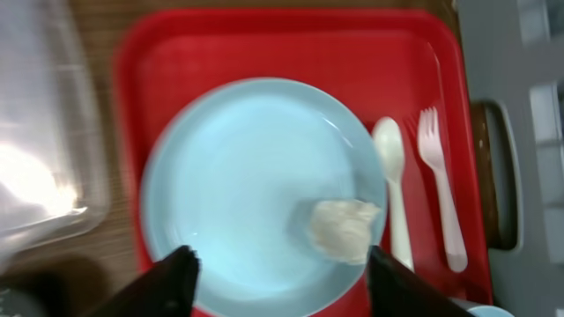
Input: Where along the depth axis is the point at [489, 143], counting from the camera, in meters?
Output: 0.281 meters
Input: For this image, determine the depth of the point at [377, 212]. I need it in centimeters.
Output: 22.5 centimeters
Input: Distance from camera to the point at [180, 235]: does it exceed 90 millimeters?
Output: yes
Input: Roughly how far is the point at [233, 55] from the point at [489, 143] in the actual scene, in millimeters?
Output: 259 millimeters
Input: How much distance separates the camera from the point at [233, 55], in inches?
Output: 9.1 inches
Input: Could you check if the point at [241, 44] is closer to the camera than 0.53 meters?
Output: yes
